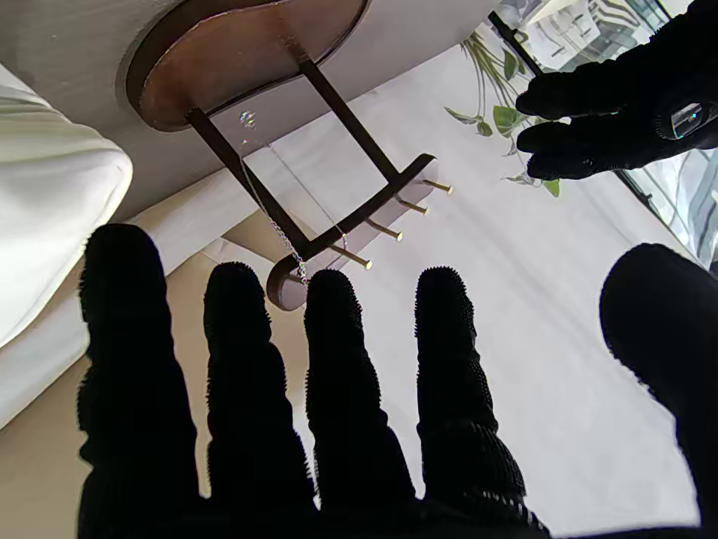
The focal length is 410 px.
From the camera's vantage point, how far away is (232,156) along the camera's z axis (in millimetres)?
334

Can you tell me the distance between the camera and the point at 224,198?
1.741 ft

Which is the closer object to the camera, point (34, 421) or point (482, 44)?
point (34, 421)

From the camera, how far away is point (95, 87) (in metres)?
0.25

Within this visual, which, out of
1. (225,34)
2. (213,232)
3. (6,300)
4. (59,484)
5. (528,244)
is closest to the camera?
(6,300)

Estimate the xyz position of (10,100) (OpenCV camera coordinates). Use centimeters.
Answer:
(-10.3, -5.0, 11.3)

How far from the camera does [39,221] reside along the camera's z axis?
122 millimetres

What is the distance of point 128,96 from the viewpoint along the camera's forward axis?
0.891ft

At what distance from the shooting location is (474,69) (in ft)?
3.12

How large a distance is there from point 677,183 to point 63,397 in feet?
6.73

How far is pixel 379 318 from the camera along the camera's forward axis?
1.913 feet

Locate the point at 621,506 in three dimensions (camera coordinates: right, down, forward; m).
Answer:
(0.439, 0.398, 0.712)

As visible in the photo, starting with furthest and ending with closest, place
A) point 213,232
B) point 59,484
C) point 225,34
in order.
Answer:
point 213,232, point 59,484, point 225,34

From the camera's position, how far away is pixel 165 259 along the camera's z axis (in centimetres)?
46.2

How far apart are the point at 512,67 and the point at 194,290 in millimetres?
971

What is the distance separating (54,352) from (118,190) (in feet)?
1.13

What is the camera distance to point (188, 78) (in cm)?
29.1

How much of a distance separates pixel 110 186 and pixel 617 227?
3.771 ft

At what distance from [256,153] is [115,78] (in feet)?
1.09

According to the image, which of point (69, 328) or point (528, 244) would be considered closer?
point (69, 328)

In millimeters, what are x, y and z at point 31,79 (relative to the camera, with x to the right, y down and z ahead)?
(-181, -105, 212)

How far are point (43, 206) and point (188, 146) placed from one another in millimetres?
331

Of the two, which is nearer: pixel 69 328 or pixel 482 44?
pixel 69 328
